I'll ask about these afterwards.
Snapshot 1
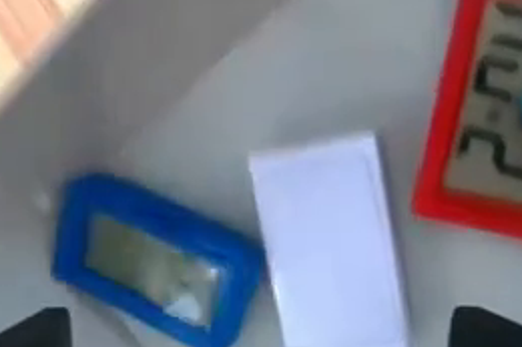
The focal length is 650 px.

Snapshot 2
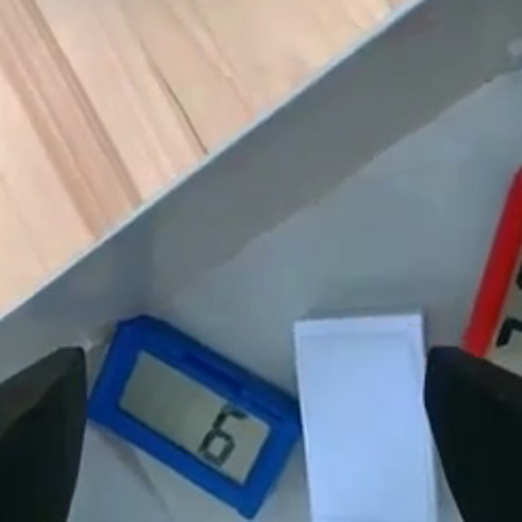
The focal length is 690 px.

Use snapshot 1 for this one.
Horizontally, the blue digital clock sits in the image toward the left.
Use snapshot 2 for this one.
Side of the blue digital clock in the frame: left.
